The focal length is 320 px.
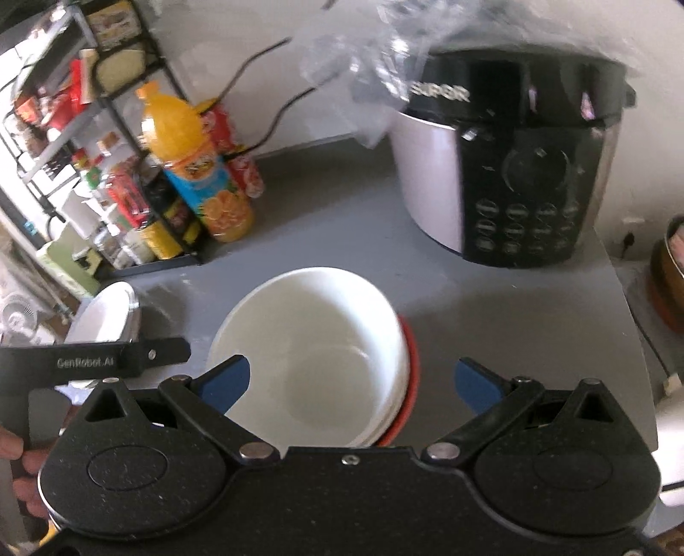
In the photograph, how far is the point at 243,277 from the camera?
441mm

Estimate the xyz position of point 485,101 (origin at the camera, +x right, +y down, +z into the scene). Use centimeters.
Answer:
(9.0, -12.1, 17.3)

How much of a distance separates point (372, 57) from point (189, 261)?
434 millimetres

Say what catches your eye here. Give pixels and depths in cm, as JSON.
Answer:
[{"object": "rice cooker", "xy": [505, 180], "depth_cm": 21.7}, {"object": "orange juice bottle", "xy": [197, 167], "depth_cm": 38.3}]

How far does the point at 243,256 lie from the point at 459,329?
1.079ft

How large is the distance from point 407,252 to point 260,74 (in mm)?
373

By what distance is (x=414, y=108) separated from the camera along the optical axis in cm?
21.2

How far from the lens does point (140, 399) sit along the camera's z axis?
0.233 ft

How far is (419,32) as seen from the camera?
6.37 inches

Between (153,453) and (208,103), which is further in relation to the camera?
(208,103)

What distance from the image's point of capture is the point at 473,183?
0.236 metres

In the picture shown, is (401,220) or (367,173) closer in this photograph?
(401,220)

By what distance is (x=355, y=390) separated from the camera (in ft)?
0.836

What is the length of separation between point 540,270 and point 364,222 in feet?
0.789

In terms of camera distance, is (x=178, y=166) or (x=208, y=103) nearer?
(x=178, y=166)

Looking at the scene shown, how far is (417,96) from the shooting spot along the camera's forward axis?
199mm

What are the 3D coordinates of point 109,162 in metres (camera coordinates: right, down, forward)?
(-0.371, -0.186, 0.359)

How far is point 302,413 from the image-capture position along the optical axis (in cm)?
24.9
